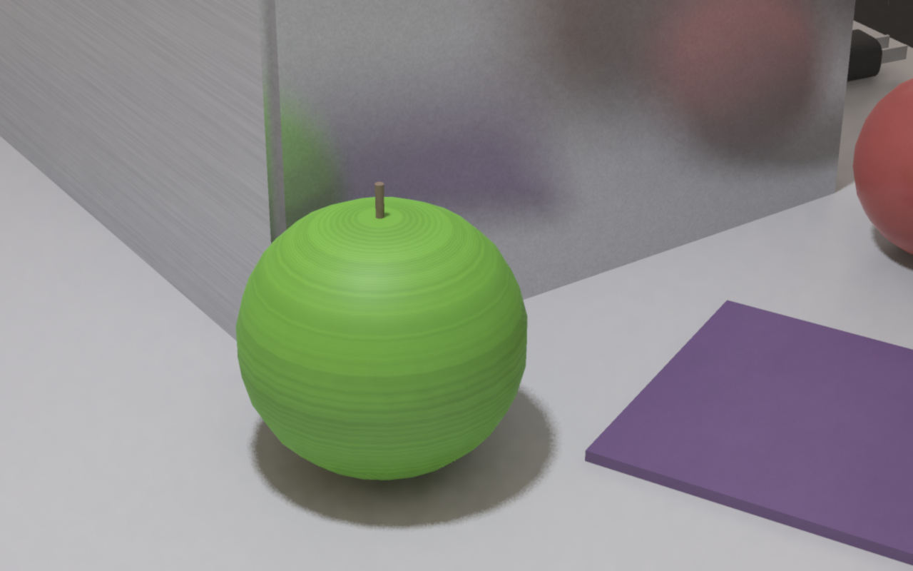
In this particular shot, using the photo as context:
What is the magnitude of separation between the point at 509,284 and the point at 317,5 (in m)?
0.099

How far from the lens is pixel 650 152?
64.5 cm

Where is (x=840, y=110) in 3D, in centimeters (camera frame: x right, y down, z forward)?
(14.2, -6.5, 69.3)

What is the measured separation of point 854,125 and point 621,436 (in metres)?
0.262

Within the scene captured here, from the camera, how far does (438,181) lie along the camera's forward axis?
0.595 meters

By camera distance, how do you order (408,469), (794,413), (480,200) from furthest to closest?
(480,200), (794,413), (408,469)

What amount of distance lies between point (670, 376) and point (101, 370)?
180 mm

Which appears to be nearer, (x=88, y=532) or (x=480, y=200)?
(x=88, y=532)

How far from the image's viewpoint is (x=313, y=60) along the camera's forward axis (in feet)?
1.800

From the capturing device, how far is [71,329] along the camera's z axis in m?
0.621

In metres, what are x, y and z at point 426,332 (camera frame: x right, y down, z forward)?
(-0.008, 0.013, 0.501)

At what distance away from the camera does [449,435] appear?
51.4 cm

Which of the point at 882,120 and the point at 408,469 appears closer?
the point at 408,469

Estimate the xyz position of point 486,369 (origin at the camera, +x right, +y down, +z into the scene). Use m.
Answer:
(0.008, 0.023, 0.512)

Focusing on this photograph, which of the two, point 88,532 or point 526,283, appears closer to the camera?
point 88,532

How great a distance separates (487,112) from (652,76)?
0.068 m

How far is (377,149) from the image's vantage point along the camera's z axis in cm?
57.6

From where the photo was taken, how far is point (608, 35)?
0.612m

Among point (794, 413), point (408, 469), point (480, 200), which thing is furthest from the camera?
point (480, 200)

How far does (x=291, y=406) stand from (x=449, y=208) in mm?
116

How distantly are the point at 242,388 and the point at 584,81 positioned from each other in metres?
0.149

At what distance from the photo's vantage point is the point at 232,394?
0.585m

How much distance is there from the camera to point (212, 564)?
0.509 metres
